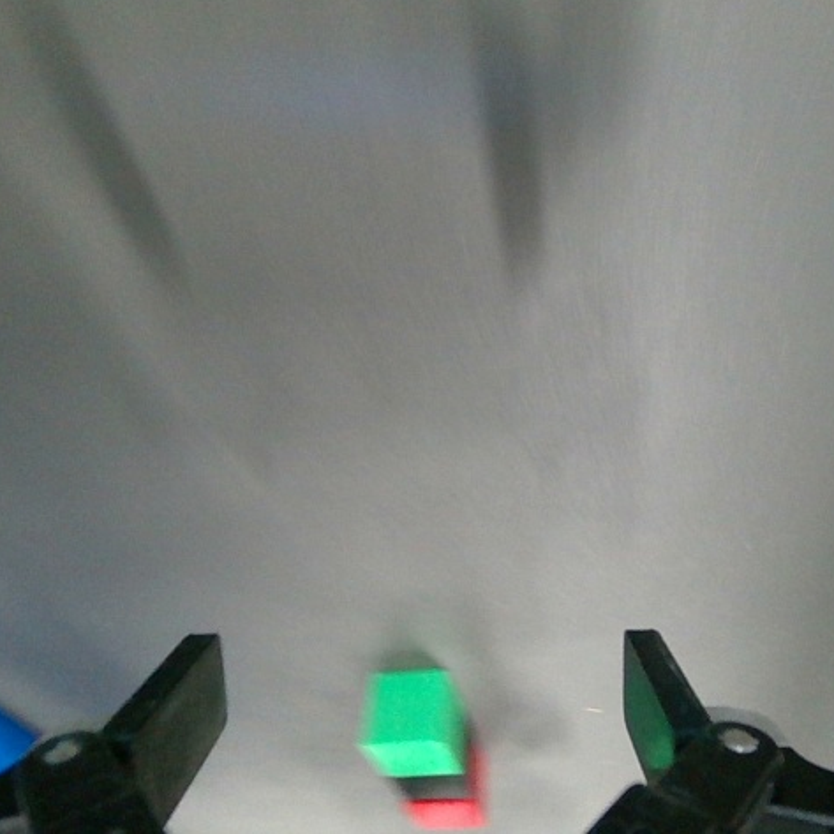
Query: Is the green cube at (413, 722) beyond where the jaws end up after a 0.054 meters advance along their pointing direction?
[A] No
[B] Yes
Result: [B] Yes
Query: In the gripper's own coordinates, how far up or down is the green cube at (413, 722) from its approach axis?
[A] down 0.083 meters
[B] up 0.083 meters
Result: [A] down 0.083 meters
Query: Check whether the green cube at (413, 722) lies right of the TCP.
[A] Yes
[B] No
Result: [B] No
